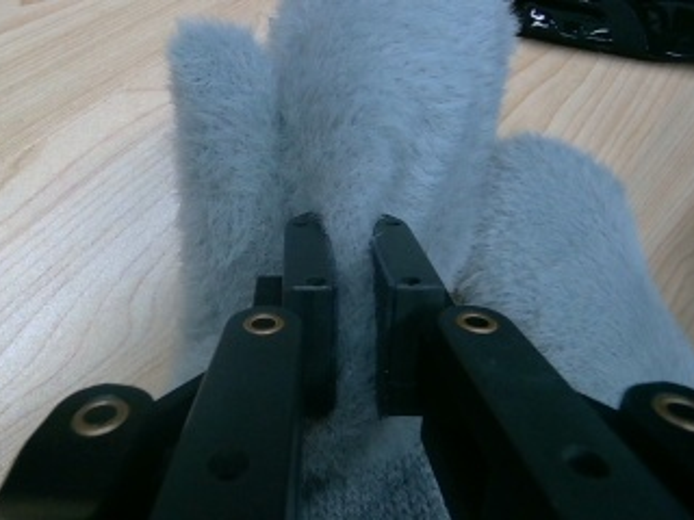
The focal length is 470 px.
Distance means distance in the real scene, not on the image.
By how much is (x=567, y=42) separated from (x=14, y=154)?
0.917 ft

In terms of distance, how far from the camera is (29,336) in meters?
0.148

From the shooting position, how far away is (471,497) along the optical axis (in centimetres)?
6.7

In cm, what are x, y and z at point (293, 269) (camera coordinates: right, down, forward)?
(-1.0, 0.2, 9.1)

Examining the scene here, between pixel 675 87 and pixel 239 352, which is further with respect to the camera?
pixel 675 87

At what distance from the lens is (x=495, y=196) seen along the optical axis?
7.08 inches

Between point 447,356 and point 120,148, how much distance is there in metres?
0.162

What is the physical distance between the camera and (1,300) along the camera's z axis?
150mm

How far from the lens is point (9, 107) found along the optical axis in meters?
0.174

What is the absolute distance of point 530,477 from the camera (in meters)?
0.050

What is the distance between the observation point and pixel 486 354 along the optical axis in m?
0.070

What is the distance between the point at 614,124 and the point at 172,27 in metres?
0.232

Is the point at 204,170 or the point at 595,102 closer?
the point at 204,170

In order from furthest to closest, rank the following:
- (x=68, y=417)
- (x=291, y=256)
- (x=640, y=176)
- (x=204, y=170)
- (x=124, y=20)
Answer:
(x=640, y=176) → (x=124, y=20) → (x=204, y=170) → (x=291, y=256) → (x=68, y=417)

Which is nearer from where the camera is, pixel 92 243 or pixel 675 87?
pixel 92 243

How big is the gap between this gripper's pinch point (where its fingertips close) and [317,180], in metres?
0.033

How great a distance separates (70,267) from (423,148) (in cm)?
12.8

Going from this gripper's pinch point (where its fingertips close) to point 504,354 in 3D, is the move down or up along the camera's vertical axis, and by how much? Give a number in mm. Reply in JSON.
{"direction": "down", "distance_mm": 18}

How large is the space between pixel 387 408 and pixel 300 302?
0.026 metres

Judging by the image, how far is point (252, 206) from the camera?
0.140 metres

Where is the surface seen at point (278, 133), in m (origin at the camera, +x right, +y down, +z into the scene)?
(-0.022, -0.041, 0.151)

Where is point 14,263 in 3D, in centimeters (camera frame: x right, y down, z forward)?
(-11.6, 0.1, 15.5)

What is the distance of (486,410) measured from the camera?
0.060 metres

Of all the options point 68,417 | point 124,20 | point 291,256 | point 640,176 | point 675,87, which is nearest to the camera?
point 68,417

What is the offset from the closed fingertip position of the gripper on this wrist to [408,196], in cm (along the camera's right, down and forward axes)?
(2.2, -1.4, 3.2)

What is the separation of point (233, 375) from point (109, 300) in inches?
4.63

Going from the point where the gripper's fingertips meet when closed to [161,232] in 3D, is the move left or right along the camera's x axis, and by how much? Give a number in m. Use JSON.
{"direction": "left", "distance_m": 0.066}
